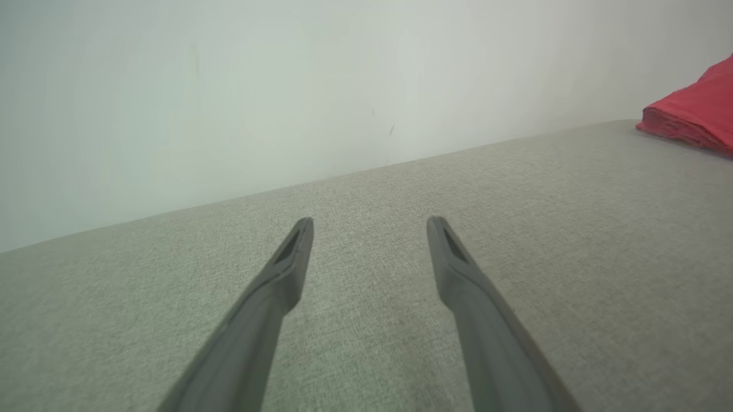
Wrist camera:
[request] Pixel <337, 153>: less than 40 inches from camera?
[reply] yes
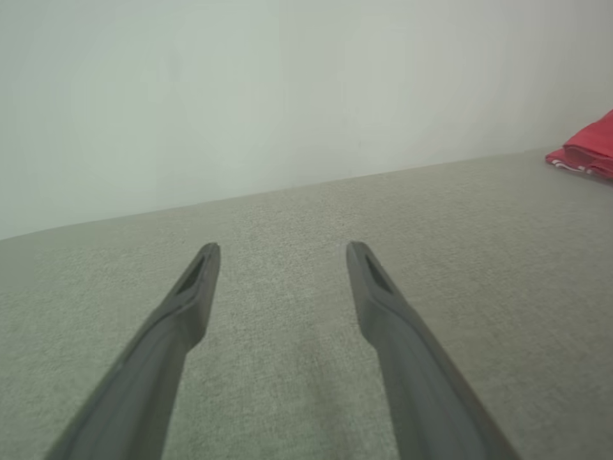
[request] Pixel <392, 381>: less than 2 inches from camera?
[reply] no
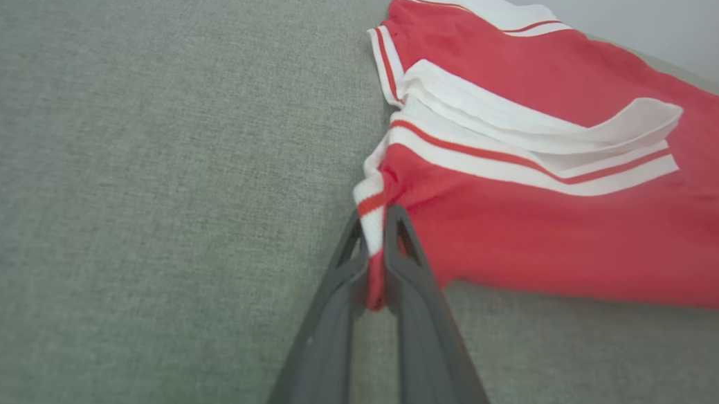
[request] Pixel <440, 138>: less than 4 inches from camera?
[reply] no
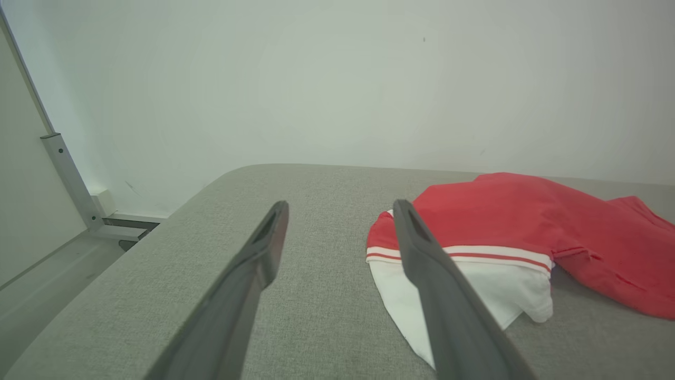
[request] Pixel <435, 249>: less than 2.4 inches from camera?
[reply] no
